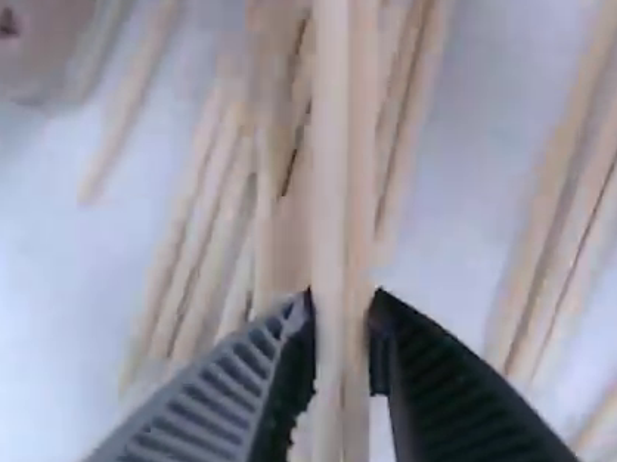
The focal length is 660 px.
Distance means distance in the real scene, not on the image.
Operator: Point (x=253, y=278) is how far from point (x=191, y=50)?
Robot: 0.064 m
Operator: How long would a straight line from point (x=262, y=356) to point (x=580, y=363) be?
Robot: 0.097 m
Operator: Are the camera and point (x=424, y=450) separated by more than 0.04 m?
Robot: yep
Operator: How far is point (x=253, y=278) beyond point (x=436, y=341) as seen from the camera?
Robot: 0.074 m
